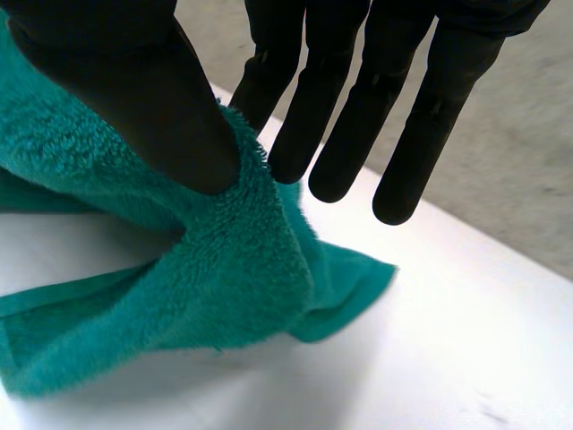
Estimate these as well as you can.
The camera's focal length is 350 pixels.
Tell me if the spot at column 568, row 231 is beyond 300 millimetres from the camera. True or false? true
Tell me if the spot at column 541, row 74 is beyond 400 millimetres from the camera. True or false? true
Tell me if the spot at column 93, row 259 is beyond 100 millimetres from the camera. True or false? true
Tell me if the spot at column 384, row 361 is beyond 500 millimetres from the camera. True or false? false
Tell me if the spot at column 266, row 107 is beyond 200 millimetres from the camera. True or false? false
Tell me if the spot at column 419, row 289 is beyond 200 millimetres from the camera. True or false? true
